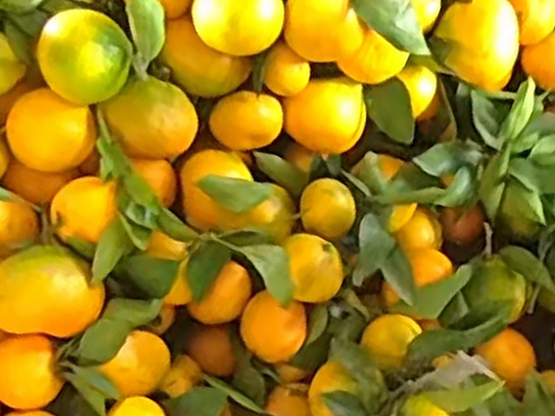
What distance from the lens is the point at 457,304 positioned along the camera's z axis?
70.4 centimetres

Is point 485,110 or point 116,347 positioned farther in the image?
point 485,110

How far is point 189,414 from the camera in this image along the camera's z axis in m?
0.612

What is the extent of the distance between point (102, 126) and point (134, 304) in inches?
5.28

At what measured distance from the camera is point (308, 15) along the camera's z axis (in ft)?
1.975

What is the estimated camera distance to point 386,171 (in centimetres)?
70.5

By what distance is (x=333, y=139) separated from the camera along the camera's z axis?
679 mm

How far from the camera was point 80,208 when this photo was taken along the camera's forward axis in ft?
1.936

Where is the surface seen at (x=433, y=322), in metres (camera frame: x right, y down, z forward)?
(0.137, 0.100, 0.693)

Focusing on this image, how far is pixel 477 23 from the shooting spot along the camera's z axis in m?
0.664

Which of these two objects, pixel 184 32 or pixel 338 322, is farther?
pixel 338 322

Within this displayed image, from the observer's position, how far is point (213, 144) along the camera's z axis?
0.667m

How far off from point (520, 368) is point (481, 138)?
0.212 m

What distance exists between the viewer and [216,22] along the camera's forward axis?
58.0 centimetres

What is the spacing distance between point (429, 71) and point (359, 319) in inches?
8.54

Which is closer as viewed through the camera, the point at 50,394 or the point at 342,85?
the point at 50,394

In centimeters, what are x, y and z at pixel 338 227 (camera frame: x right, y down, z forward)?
(5.1, 1.7, 66.7)

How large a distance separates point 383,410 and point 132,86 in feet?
1.004

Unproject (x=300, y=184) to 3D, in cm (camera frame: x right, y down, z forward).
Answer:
(2.1, -2.0, 70.6)

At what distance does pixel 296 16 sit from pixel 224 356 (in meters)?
0.285

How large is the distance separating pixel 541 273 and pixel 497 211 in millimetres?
67
